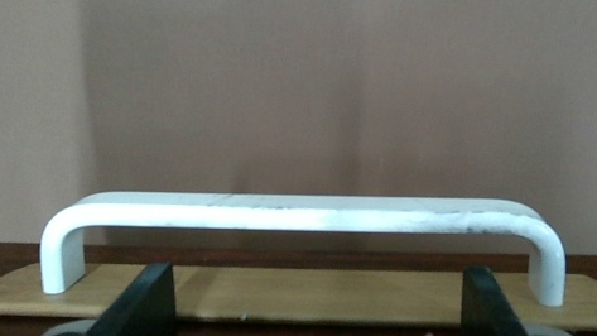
how about the handle at pixel x=301, y=222, up or down from the gripper's centerline in the gripper cam?
Answer: up
